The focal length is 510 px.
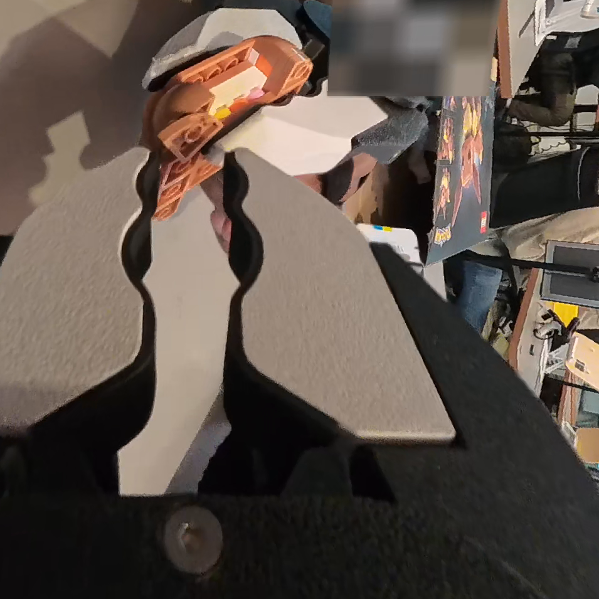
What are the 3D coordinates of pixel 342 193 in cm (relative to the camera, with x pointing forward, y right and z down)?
(21.4, 1.7, -4.5)

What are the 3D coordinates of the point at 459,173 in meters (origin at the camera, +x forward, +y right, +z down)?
(0.605, 0.174, -0.148)

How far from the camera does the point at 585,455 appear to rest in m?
4.96

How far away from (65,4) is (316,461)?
0.26 metres

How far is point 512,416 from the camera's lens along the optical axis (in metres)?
0.08

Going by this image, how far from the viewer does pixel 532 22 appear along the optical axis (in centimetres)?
186.9

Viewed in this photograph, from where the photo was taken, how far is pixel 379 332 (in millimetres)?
84

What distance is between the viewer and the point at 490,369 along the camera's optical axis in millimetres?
83

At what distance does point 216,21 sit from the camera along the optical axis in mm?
154

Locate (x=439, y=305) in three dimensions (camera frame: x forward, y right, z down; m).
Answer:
(0.092, 0.022, 0.000)

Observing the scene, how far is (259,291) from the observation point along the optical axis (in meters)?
0.09

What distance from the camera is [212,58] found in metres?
0.13

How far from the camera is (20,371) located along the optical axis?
2.64 inches

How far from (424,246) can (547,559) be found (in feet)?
1.68
